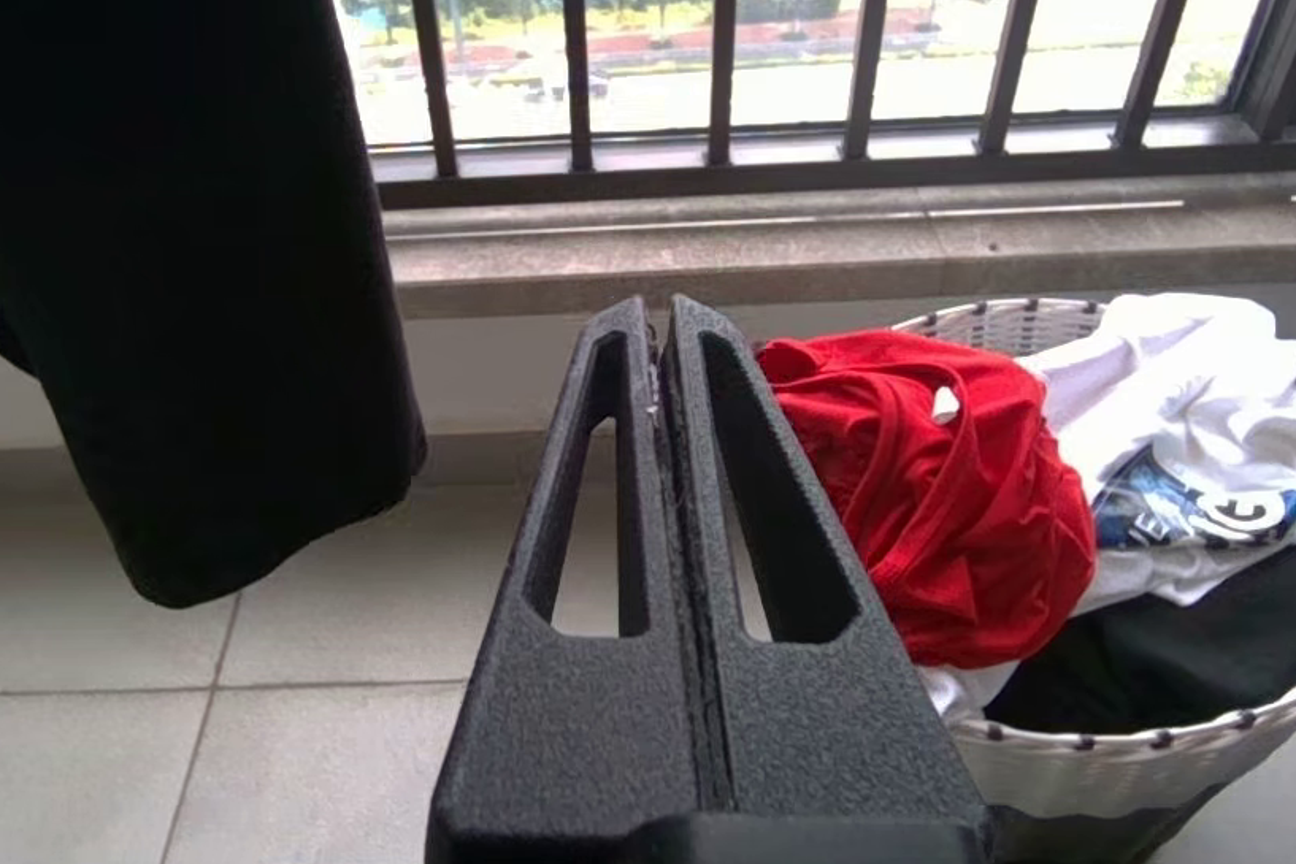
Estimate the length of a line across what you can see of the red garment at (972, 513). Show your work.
Physical size ≈ 21.3 cm
Edges: (877, 330), (1041, 647)
Size in pixels = √((1041 - 877)² + (647 - 330)²) = 357 px
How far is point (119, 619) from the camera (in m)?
1.026
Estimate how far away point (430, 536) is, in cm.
108.0
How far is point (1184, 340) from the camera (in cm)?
70.4
